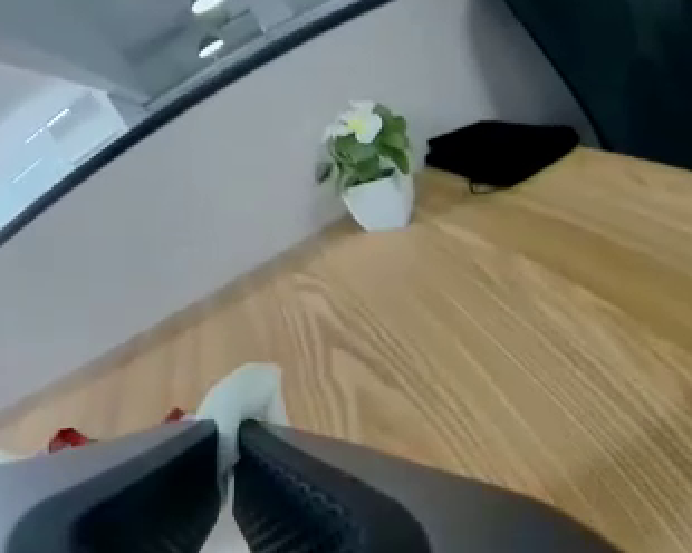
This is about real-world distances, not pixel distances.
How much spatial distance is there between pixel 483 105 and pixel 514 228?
11.05 inches

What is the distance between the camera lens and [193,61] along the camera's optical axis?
484.4 centimetres

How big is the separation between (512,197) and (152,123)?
411mm

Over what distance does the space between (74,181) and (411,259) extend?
1.332 ft

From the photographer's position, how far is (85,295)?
376 millimetres

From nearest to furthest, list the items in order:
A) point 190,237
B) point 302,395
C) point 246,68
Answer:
point 302,395 < point 246,68 < point 190,237

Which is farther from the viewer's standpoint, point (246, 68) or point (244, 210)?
point (244, 210)

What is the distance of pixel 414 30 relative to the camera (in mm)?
409

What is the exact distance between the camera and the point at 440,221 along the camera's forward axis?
0.374 metres

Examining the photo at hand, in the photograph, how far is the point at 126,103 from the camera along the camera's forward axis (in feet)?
13.582

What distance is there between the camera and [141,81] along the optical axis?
4.491 m

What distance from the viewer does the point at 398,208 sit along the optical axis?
37.6 cm

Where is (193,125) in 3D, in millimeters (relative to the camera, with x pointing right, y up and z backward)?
(-174, 183, -352)

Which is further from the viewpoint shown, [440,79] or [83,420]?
[440,79]

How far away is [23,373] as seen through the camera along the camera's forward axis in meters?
0.376

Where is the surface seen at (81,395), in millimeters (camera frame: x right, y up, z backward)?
(-343, -172, -349)

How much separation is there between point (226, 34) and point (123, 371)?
6.372 m

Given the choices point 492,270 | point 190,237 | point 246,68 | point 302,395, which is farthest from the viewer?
point 190,237

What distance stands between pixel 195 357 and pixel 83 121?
17.270 feet

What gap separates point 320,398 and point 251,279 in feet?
0.776

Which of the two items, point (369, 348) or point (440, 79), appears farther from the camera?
point (440, 79)

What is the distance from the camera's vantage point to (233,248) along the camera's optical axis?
1.431 ft

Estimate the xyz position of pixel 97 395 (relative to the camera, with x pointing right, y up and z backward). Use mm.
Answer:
(-304, -161, -338)
